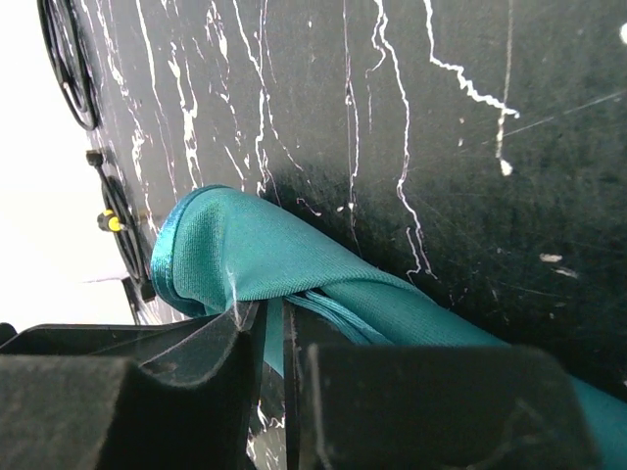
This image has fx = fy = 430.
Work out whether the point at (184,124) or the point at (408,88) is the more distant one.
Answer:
point at (184,124)
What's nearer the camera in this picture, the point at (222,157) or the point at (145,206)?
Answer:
point at (222,157)
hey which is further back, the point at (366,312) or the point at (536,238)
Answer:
point at (366,312)
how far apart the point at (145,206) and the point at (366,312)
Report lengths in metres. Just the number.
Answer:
0.295
